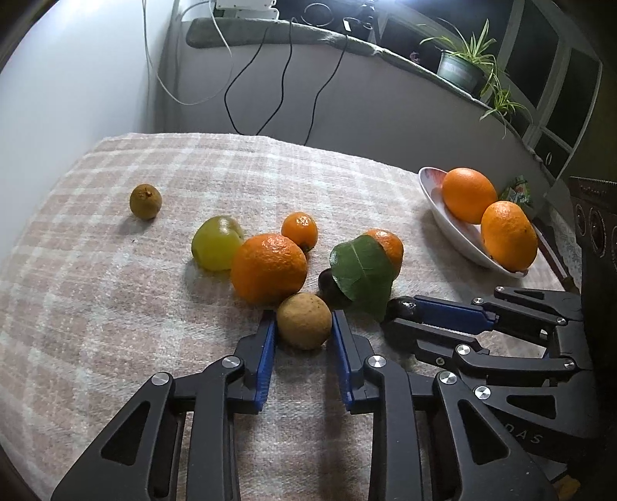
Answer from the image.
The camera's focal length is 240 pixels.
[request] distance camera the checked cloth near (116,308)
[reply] approx. 10.0cm
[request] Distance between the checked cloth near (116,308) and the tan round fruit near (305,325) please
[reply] approx. 10.6cm
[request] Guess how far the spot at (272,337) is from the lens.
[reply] approx. 10.1cm
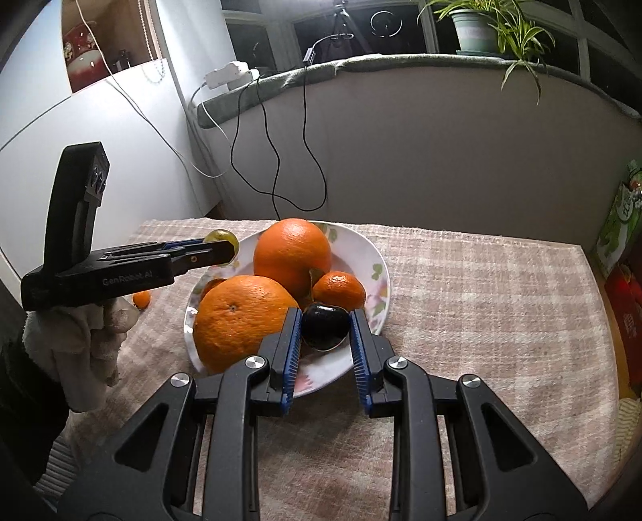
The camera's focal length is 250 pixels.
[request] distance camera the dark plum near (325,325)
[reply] approx. 11.1cm
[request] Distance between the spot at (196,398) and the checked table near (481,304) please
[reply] approx. 20.7cm
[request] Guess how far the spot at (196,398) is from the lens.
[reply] approx. 6.1cm
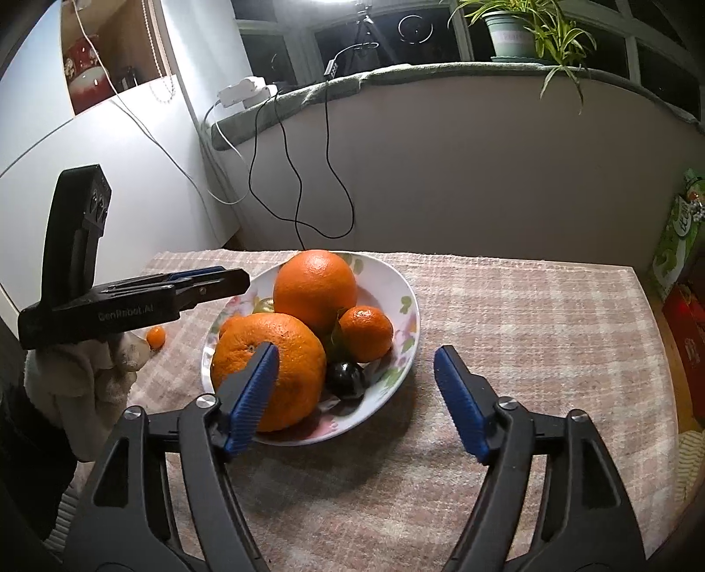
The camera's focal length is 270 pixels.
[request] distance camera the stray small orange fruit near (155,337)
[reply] approx. 25.7cm
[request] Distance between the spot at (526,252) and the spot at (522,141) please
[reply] approx. 25.7cm
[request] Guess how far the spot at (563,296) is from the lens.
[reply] approx. 18.9cm
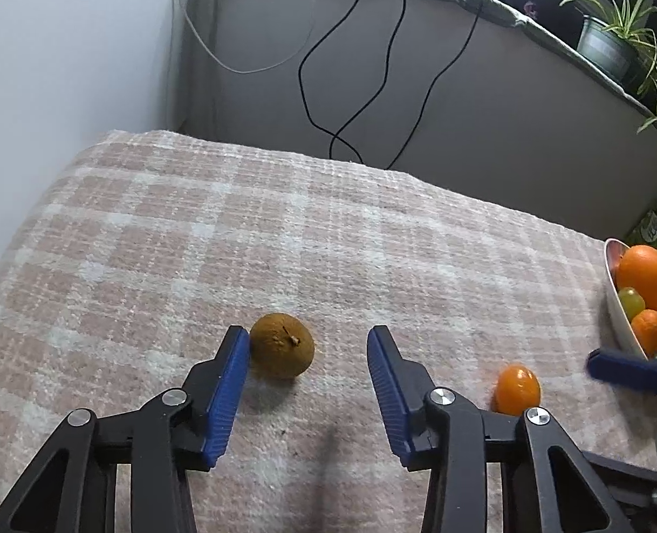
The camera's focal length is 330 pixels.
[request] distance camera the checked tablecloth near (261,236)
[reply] approx. 17.8cm
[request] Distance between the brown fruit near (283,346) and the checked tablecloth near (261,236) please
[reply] approx. 7.6cm
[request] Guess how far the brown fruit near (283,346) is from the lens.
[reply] approx. 12.1cm
